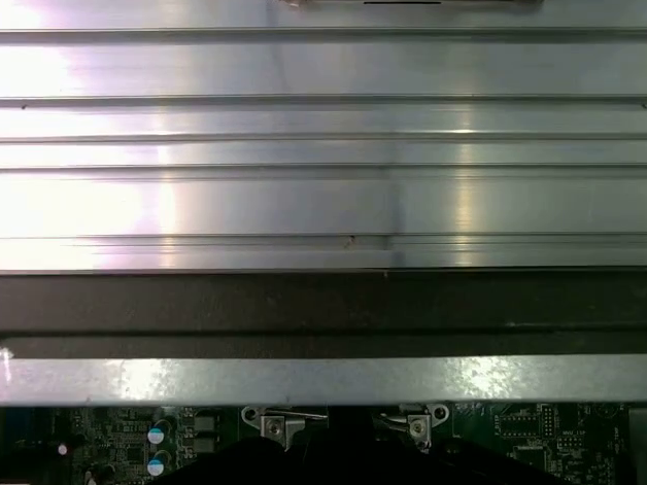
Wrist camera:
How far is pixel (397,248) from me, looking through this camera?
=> 23.4 cm
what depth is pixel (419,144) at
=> 23.2 cm
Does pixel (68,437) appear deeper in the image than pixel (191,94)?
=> no
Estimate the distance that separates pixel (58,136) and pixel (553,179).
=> 28.3 cm
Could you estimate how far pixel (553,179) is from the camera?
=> 22.7 cm
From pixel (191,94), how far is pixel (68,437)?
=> 19.2 cm
